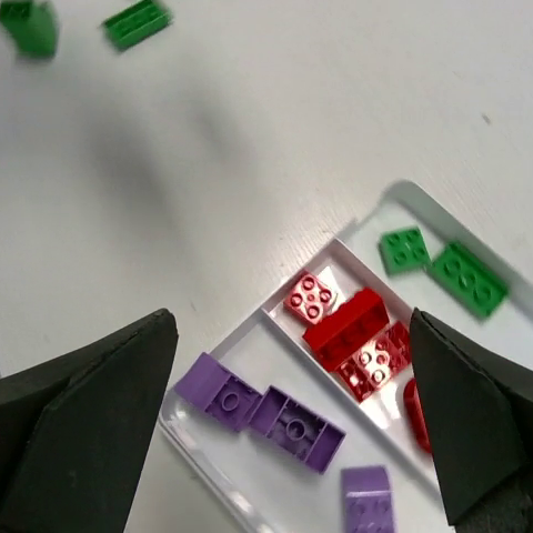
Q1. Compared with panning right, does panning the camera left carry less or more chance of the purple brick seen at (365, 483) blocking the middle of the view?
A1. less

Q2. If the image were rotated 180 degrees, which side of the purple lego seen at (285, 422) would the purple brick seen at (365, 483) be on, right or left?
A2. left

